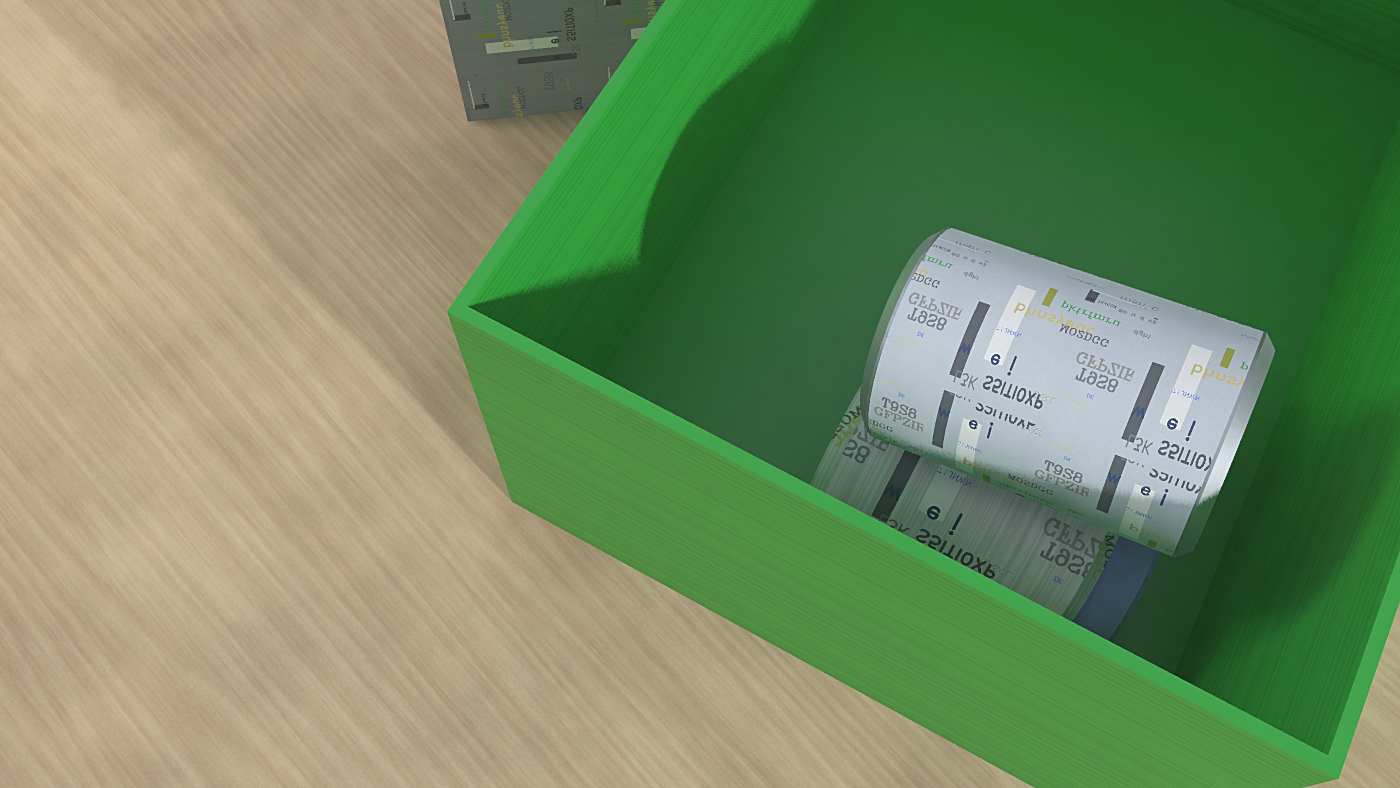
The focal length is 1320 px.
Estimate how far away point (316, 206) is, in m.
0.575
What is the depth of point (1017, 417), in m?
0.393
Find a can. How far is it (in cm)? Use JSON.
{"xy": [1063, 387], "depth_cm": 38.6}
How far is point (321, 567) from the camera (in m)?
0.513
